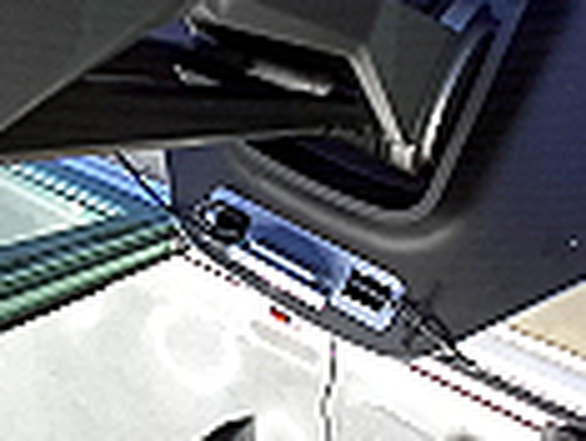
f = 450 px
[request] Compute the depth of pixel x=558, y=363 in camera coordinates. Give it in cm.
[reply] 57.4 centimetres
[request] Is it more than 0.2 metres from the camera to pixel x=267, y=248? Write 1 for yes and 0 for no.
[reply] 1
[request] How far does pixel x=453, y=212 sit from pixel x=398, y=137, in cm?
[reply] 9.7 centimetres
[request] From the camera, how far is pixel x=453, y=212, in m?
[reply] 0.349 metres
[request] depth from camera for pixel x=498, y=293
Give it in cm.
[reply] 34.6 centimetres
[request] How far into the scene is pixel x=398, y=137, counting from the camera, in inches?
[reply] 11.3 inches
